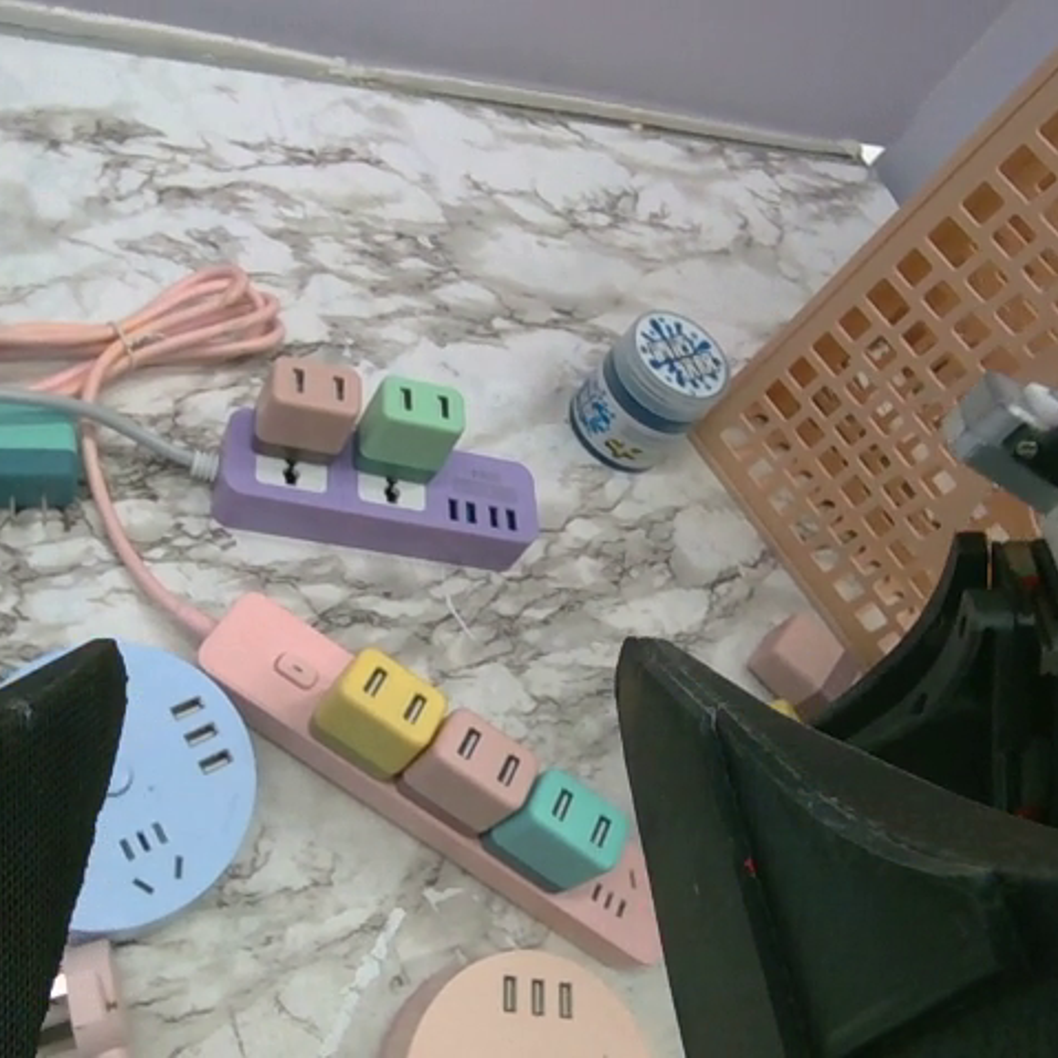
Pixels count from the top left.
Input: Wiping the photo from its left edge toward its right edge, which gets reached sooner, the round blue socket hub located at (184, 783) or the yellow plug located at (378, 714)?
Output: The round blue socket hub.
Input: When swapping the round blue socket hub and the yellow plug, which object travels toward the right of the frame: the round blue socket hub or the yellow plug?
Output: The round blue socket hub.
